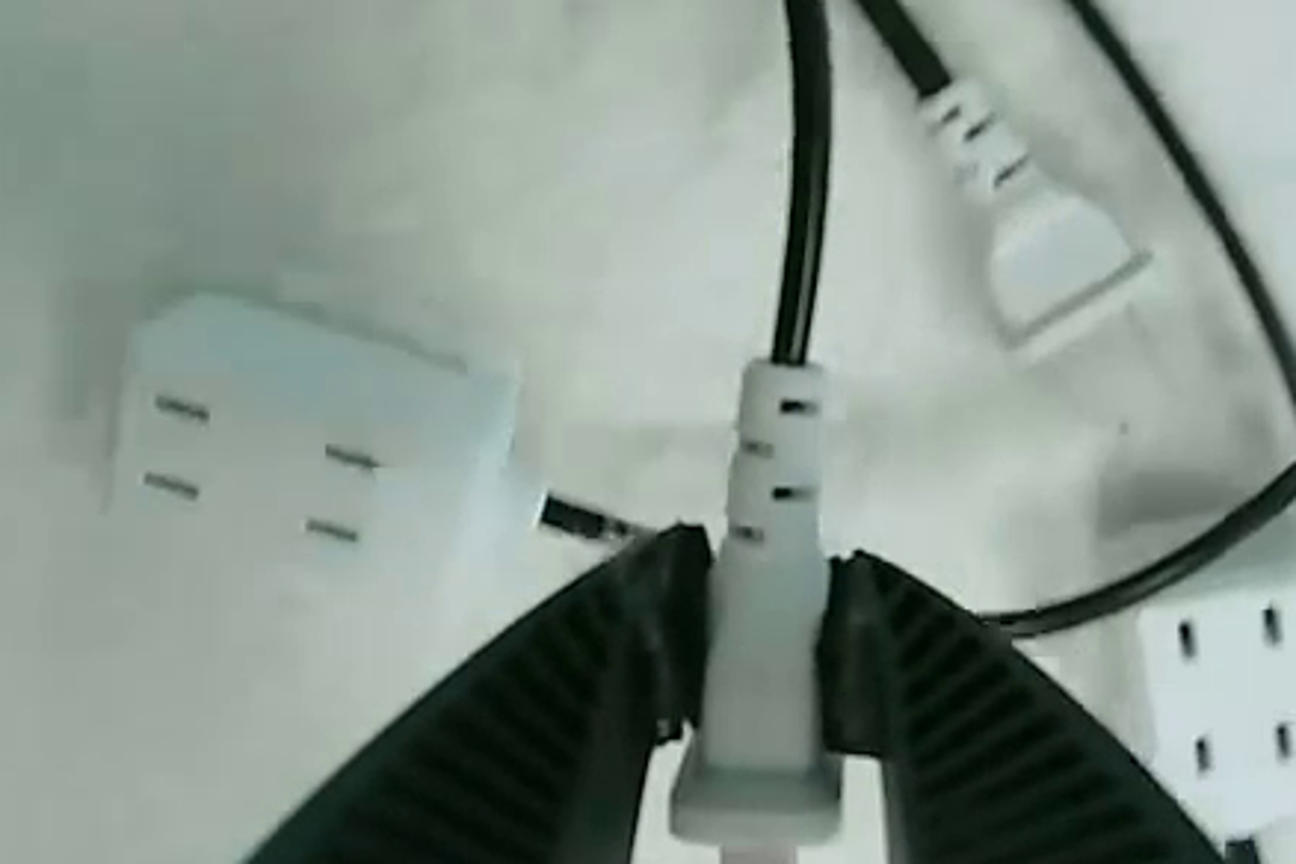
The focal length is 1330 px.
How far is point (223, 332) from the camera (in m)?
0.19
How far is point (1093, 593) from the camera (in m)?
0.19
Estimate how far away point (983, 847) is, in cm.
9.3
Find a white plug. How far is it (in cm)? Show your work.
Pixel: (1057, 258)
Endpoints: (935, 143), (1099, 323)
Size in the image = √((1099 - 935)² + (323 - 143)²) = 244 px
Actual size ≈ 3.5 cm
Depth = focal length × actual size / size in the image = 1330 × 3.5 / 244 = 19.1 cm
